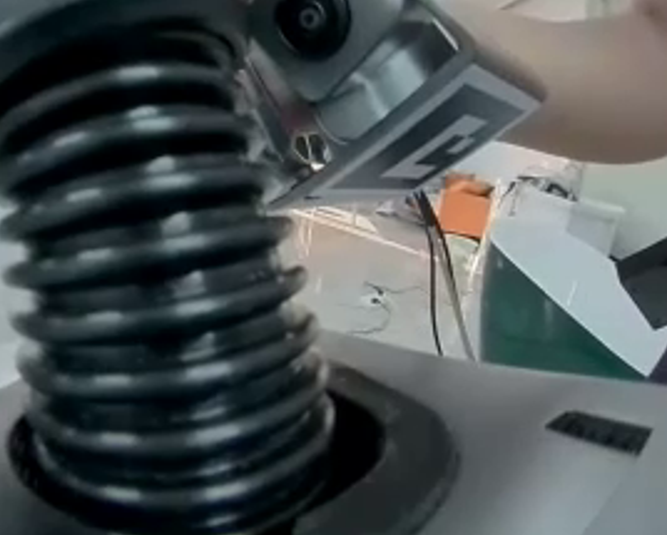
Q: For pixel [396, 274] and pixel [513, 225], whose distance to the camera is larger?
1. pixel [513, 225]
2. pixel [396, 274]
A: 2
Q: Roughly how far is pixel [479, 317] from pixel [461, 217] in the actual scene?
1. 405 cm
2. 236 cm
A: 2
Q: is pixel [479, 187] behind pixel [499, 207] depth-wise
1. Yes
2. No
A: 1
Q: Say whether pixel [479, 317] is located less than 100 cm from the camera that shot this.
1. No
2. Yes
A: 1
